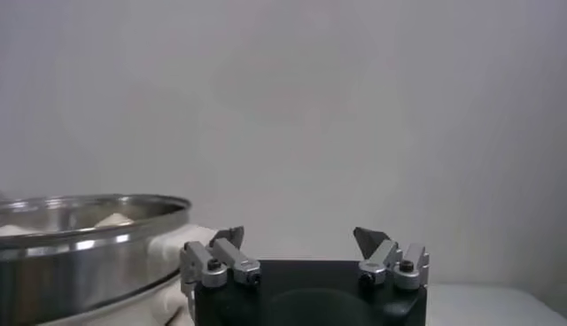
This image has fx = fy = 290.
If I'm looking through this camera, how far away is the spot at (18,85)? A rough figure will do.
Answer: 62 centimeters
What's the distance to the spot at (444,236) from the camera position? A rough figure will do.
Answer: 57 centimeters
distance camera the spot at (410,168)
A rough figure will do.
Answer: 57 centimeters
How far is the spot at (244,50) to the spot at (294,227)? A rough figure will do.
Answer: 37 centimeters
